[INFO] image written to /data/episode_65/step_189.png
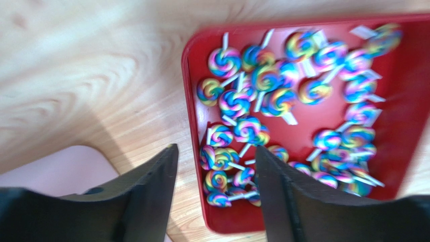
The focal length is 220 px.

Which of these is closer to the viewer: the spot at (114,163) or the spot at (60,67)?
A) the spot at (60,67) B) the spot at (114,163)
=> A
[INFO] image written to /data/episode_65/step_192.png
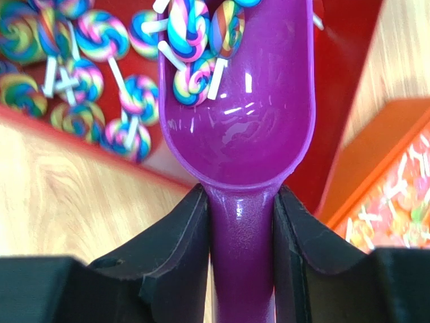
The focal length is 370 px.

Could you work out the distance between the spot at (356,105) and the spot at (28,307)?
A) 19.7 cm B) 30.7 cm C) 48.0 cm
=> B
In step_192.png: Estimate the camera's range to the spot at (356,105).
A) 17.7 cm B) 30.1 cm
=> B
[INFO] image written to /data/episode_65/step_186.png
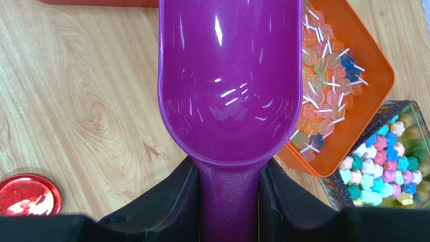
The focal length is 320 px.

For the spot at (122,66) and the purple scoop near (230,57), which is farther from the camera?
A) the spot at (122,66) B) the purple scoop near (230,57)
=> A
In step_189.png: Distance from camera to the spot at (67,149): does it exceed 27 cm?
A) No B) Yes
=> A
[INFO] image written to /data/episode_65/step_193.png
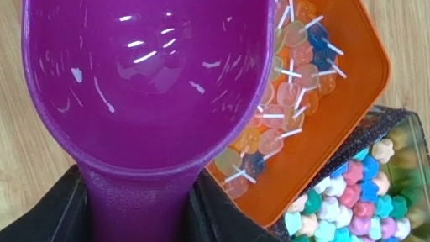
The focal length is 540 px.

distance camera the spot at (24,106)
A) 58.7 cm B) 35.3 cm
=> B
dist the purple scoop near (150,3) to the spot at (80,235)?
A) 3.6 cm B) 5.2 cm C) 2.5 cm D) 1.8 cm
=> B
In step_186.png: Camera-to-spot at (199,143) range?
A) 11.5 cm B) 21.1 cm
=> A
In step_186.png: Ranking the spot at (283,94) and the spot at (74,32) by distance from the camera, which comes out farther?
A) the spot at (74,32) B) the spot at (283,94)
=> A
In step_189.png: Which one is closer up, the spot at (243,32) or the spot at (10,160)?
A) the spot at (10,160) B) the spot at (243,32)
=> B
